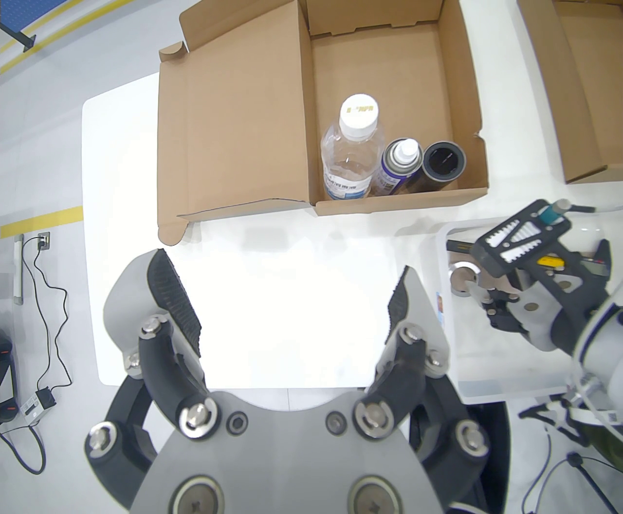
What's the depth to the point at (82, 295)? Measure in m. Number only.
1.334
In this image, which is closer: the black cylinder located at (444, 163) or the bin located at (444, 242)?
black cylinder
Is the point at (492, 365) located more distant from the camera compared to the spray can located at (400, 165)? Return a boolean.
true
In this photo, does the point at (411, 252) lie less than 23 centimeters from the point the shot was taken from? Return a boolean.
false
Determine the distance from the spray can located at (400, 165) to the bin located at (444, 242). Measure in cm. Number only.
14.7
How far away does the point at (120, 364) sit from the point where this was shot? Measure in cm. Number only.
43.8
